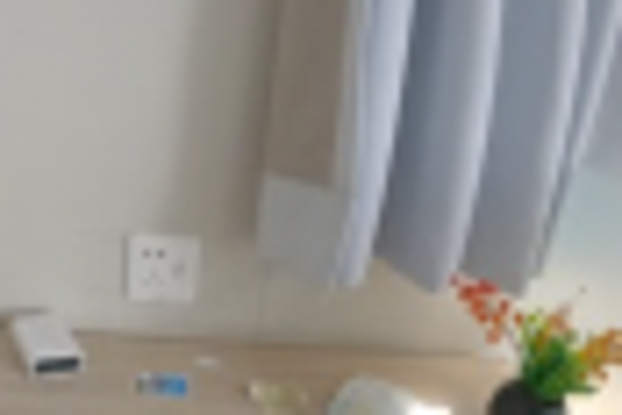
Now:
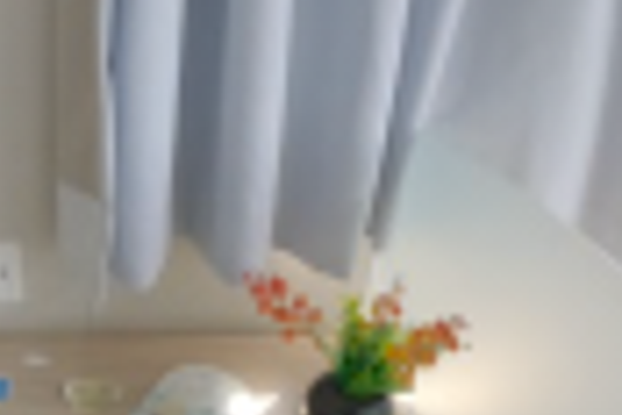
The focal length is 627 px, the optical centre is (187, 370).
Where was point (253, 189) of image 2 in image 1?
[458, 200]
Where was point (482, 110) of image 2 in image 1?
[621, 155]
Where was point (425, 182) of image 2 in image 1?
[585, 212]
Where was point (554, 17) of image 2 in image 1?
out of view
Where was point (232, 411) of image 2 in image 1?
out of view
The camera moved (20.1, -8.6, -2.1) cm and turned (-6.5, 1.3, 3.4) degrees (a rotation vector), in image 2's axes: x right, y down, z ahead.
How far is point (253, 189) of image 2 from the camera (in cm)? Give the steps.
Match in image 1: (458, 200)
Lens distortion: too large to triangulate
Depth ≈ 62.3 cm
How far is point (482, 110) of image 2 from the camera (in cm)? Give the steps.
Match in image 1: (621, 155)
Lens distortion: too large to triangulate
Depth ≈ 67.0 cm
